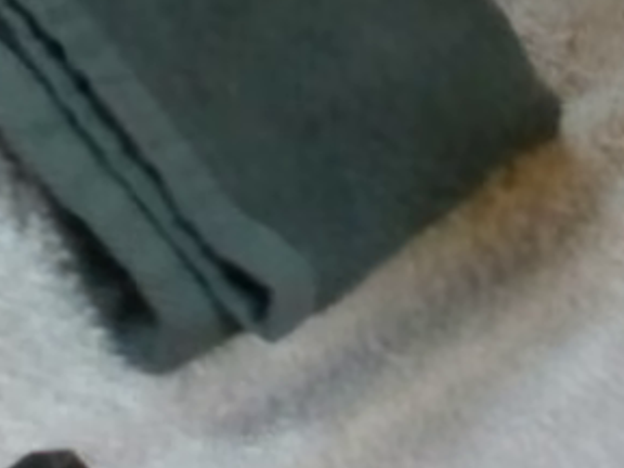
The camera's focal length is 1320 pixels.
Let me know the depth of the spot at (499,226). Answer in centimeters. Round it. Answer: I'd say 37 cm.
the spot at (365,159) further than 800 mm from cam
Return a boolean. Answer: false
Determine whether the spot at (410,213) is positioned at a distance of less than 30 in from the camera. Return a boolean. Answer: true
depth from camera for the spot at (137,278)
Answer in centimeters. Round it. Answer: It's 30 cm away.
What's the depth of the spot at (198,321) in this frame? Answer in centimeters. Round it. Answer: Close to 30 cm.
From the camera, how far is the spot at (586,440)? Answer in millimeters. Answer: It's roughly 363 mm from the lens.
